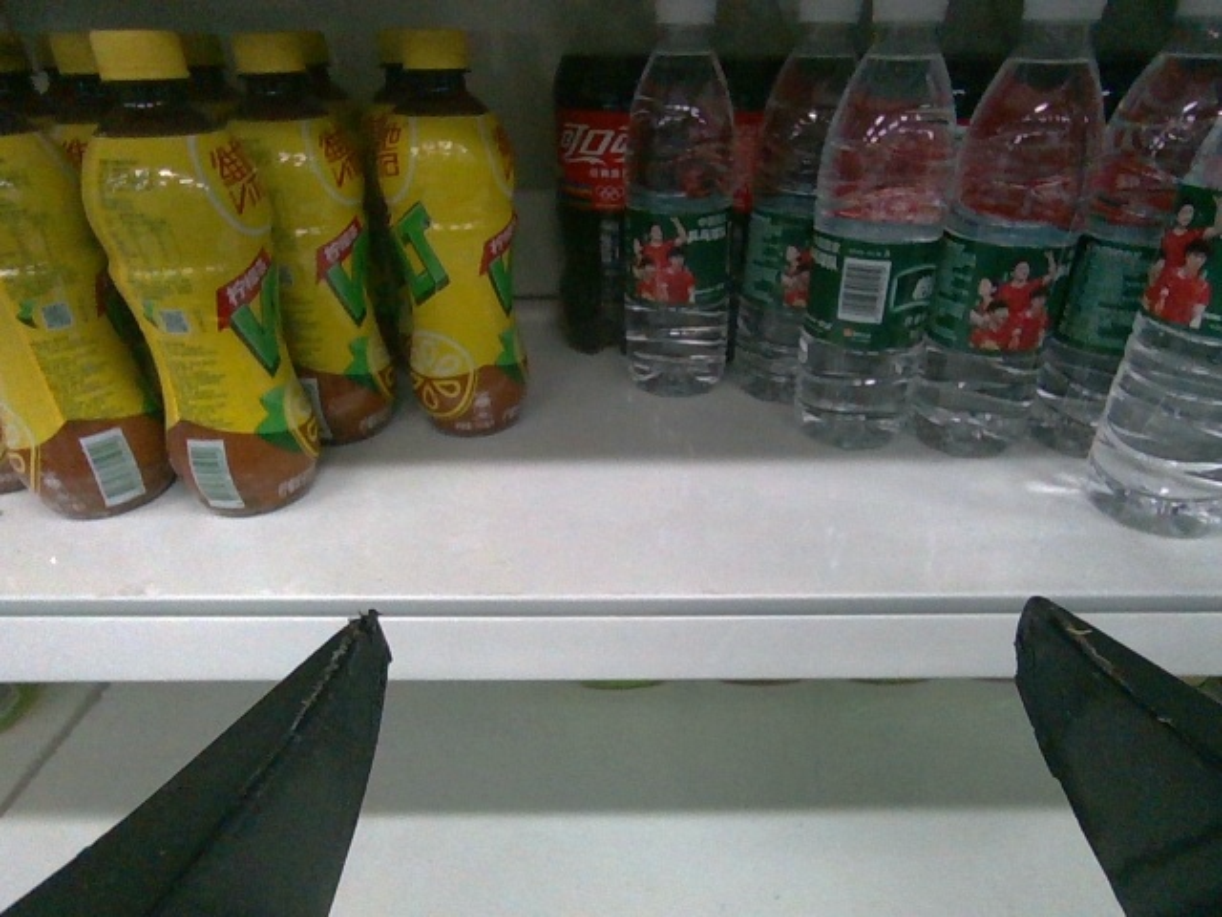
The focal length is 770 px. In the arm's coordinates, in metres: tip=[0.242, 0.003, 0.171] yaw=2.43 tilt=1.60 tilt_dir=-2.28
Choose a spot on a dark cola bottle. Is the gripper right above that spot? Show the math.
Dark cola bottle: pixel (594, 213)
Going straight down, the gripper lands: below the picture
Offset right in the picture ≈ -0.029 m
Offset up in the picture ≈ 0.433 m
Picture right, in the arm's axes = (cos(yaw), sin(yaw)) = (cos(2.43), sin(2.43)) = (-0.757, 0.653)
Picture up, in the arm's axes = (-sin(yaw), cos(yaw)) = (-0.653, -0.757)
Move = offset right × picture right + offset up × picture up = -0.029 × (-0.757, 0.653) + 0.433 × (-0.653, -0.757) = (-0.261, -0.347) m
Target = tip + move = (0.242, 0.003) + (-0.261, -0.347) = (-0.019, -0.344) m
Distance to move = √((-0.261)² + (-0.347)²) = 0.434 m
Lined up (within 0.02 m)? 0.434 ≥ 0.02, so no
